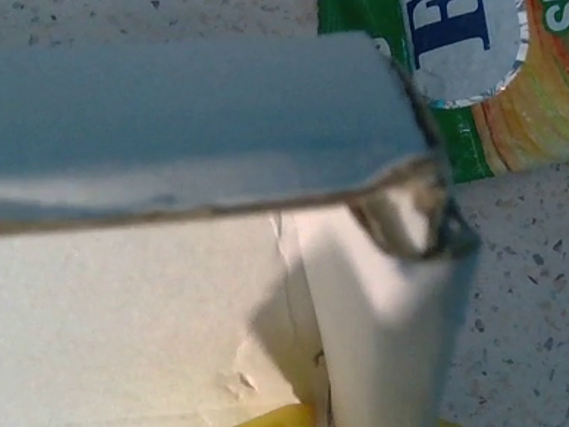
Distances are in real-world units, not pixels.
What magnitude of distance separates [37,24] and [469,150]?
0.122 meters

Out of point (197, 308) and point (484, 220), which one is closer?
point (197, 308)

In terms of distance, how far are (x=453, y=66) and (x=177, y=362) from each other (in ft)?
0.317

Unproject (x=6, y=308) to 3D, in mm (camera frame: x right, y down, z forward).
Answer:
(-63, 22, 136)

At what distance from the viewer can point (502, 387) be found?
141mm

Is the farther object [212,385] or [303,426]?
[212,385]

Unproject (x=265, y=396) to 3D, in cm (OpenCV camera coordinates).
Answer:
(-0.4, 4.1, 12.8)

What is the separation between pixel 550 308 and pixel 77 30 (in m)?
0.149

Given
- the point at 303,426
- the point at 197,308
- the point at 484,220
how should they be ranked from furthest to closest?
the point at 484,220 > the point at 197,308 > the point at 303,426

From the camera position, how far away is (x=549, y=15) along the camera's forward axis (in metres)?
0.134

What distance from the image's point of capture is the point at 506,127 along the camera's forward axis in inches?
5.42

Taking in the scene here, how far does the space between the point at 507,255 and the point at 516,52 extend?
0.171 feet

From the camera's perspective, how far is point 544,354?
0.143 meters

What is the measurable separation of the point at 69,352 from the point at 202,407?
3.3 cm

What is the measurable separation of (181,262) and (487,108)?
0.082 metres

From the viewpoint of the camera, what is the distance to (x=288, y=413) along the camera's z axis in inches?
3.36

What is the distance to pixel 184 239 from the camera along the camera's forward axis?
0.129 meters

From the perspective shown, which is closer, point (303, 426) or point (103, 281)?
point (303, 426)

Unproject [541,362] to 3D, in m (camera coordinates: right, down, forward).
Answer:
(0.066, 0.039, 0.143)

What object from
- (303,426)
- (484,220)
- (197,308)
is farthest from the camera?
(484,220)

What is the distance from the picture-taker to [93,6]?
165 millimetres

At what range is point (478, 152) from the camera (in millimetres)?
141

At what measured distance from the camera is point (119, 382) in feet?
0.439
